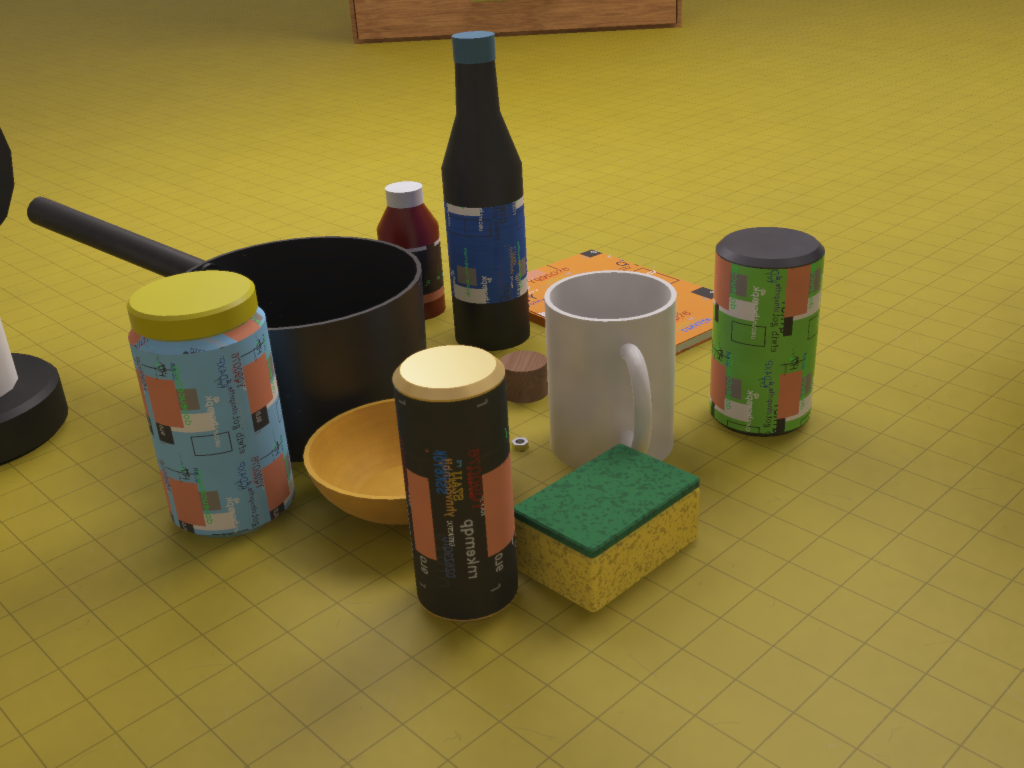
straight-line distance the sponge at (606,525) to the jar at (211,401)	9 inches.
true distance the can at (765,329) to point (517,493)	7 inches.
3D dist the bottle at (484,207) to point (444,253)	10 inches.
closer to viewer the bottle at (484,207) vs the sponge at (606,525)	The sponge.
the jar at (211,401) depth from viewpoint	22 inches.
greater camera distance (the can at (765,329), point (379,201))	Point (379,201).
nearer item, point (444,253) vs point (517,493)	Point (517,493).
